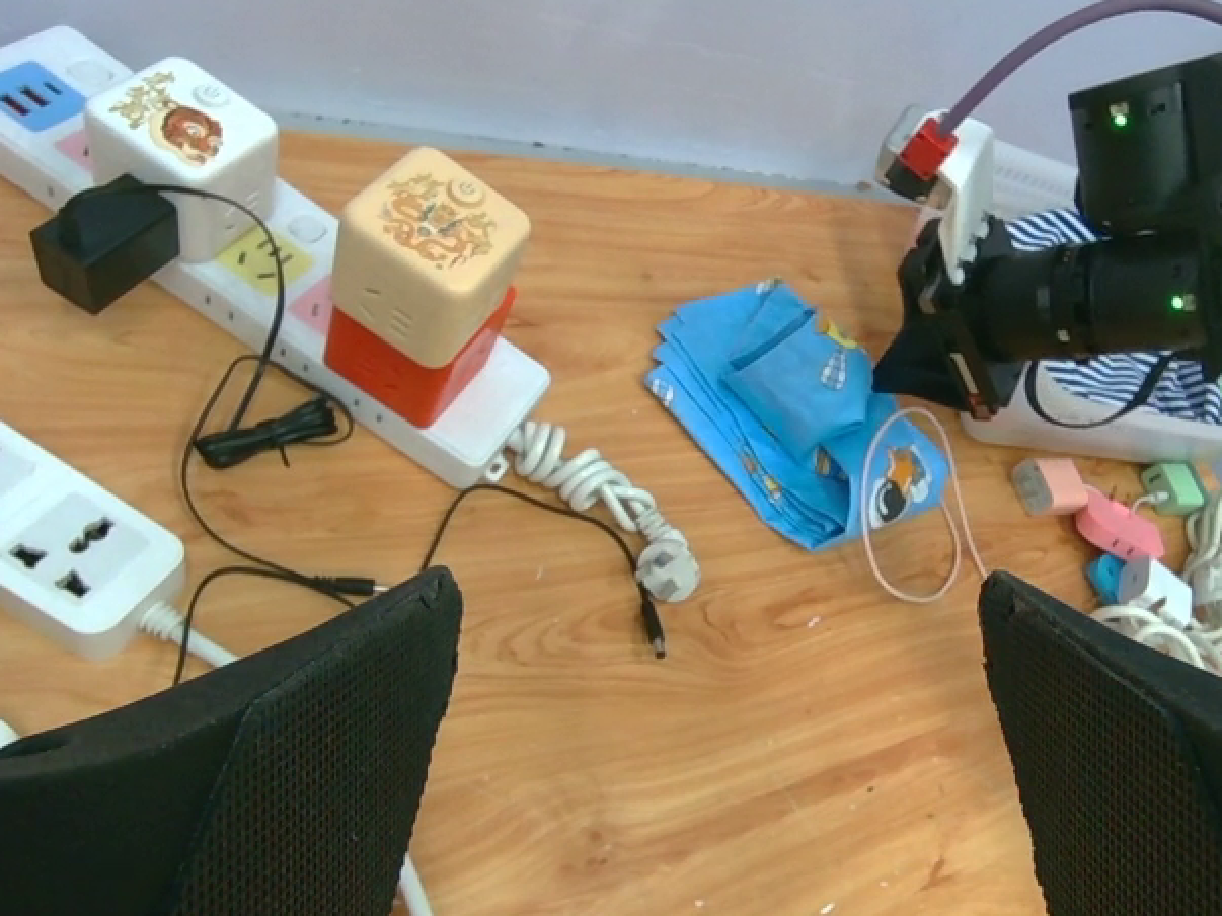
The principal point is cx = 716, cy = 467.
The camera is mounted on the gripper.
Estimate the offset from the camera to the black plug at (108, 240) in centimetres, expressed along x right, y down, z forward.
[-24.7, -9.2, 35.2]
